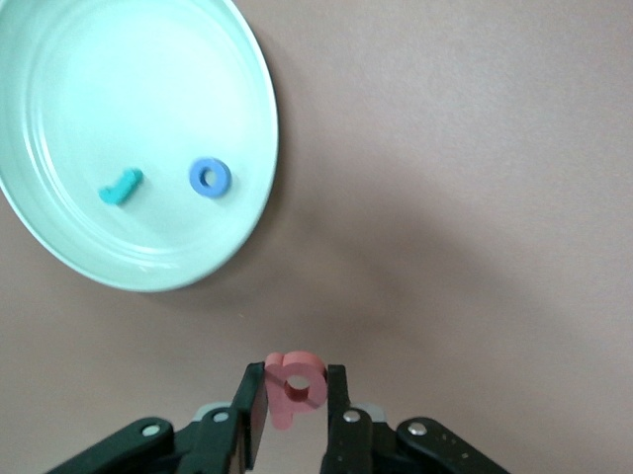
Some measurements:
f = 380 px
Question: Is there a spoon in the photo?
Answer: No, there is no spoon in the photo.

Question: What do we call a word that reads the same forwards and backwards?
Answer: A word that reads the same in both directions is called a palindrome.

Question: Of the two, the pinkish-red bowl-and-stem letter seen at 298,383 and the green plate seen at 119,90, which is closest to the camera? Tell me briefly.
Answer: The pinkish-red bowl-and-stem letter, I think.

Question: what is distance between the spot at 128,52 and the green plate seen at 119,90
Tell me briefly.
Answer: It comes to 0.023 m.

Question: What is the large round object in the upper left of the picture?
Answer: A plate

Question: How far off is the pinkish-red bowl-and-stem letter seen at 298,383 from the spot at 460,270? Tell me briefly.
Answer: It comes to 0.119 m.

Question: Range to the spot at 160,249? Tell me briefly.
Answer: It's roughly 0.251 m from the lens.

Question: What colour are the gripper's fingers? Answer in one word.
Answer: Black

